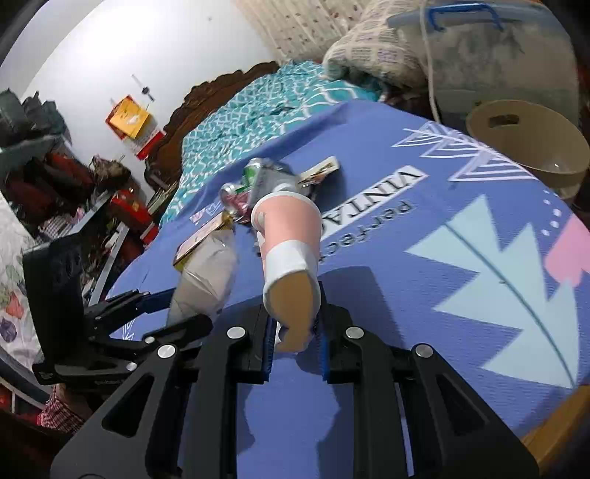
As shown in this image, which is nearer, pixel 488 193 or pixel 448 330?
pixel 448 330

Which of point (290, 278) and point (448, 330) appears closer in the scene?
point (290, 278)

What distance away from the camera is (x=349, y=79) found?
64.0 centimetres

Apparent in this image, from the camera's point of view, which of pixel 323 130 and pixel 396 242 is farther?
pixel 323 130

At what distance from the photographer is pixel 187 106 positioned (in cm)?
179.0

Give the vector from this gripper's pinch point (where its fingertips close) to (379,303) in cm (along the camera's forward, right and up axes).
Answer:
(1.6, 5.8, -1.0)

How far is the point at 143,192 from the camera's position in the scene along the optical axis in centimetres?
200.2

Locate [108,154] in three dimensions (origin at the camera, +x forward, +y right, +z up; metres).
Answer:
(1.650, -1.928, 0.862)

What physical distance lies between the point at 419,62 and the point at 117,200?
226.1cm

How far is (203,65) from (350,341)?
2559 mm

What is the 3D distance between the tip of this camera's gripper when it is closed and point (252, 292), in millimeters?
108

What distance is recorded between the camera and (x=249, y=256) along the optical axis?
0.897 ft

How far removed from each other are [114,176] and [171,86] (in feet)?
3.405

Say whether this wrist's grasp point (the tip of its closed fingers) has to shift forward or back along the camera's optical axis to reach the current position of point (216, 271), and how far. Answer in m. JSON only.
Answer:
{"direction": "forward", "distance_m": 0.022}

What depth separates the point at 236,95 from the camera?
5.834 feet

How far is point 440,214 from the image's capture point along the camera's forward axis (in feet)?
0.525

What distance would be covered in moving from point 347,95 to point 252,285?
639mm

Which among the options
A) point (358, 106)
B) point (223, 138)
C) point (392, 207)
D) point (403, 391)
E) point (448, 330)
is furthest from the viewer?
point (223, 138)

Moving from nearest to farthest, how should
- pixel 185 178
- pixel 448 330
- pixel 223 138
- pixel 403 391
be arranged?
1. pixel 403 391
2. pixel 448 330
3. pixel 185 178
4. pixel 223 138

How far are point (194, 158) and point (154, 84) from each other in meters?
1.359

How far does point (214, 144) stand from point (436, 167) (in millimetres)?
1491

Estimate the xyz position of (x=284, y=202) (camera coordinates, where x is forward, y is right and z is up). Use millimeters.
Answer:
(112, -5, 17)

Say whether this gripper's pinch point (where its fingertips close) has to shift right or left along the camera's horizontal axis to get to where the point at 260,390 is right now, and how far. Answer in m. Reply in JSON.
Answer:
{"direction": "left", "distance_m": 0.027}

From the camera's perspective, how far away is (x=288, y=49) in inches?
65.91

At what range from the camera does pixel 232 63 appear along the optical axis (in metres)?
1.768

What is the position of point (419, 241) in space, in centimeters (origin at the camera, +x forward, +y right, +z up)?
(15.7, 9.6, -0.4)

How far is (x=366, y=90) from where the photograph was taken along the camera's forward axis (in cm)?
57.5
